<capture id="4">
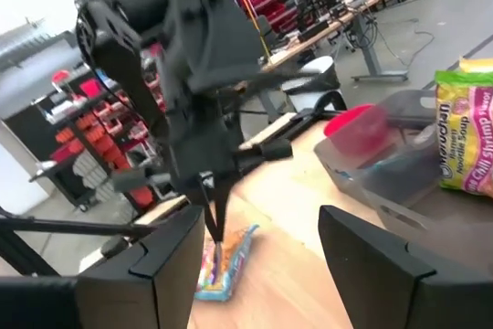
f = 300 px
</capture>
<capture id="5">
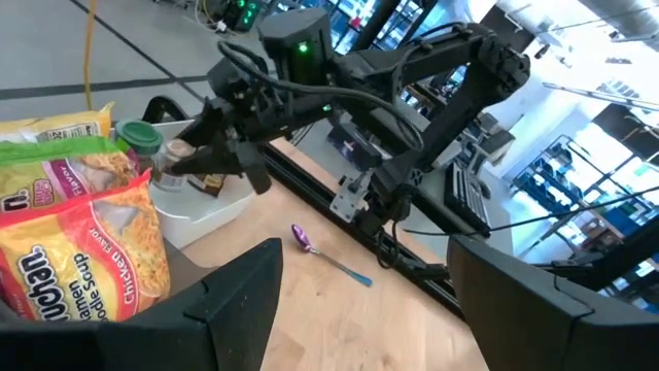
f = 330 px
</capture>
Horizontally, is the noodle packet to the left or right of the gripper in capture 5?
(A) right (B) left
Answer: (B) left
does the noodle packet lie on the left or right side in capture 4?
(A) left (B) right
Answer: (B) right
